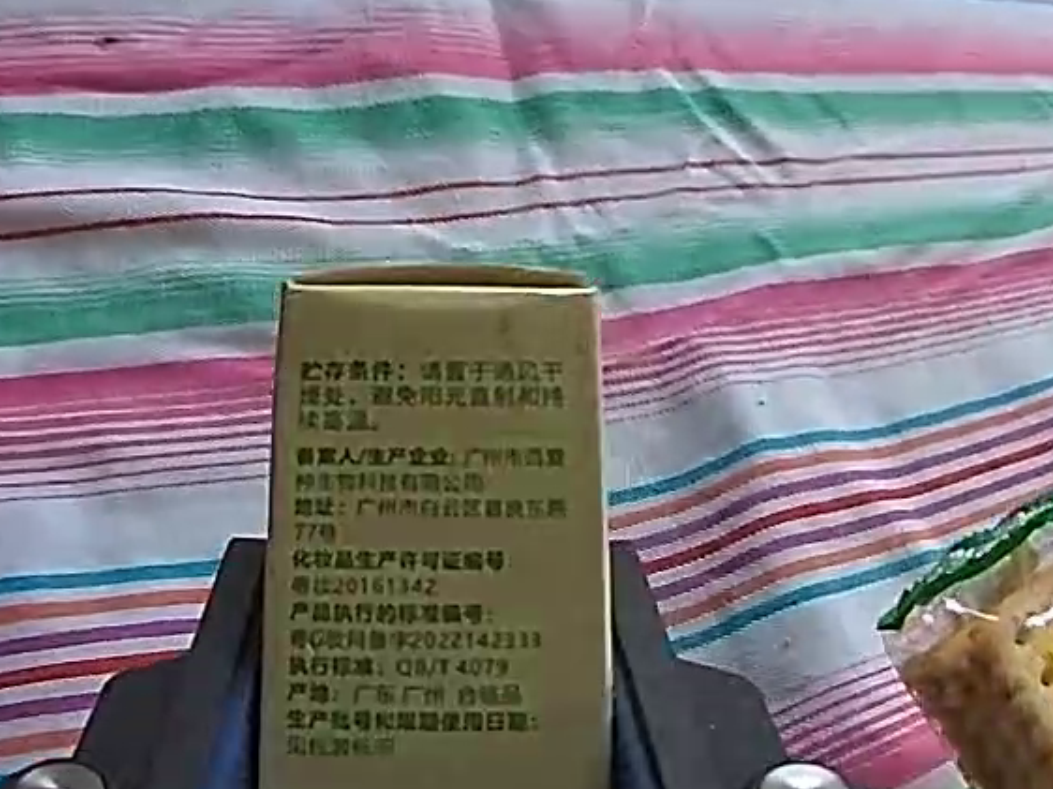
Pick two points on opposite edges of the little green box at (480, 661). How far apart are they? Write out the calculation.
Physical size ≈ 3.0 cm
Endpoints: (263, 661), (611, 661)
Size in pixels = 611 − 263 = 348 px
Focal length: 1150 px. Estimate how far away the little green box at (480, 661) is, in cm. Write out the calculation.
Depth = focal length × physical size ÷ size in pixels = 1150 × 3.0 ÷ 348 = 9.9 cm
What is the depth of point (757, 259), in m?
0.250
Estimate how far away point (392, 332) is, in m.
0.104
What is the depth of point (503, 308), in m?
0.105
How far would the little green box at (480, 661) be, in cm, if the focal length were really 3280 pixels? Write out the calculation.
Depth = focal length × physical size ÷ size in pixels = 3280 × 3.0 ÷ 348 = 28.3 cm
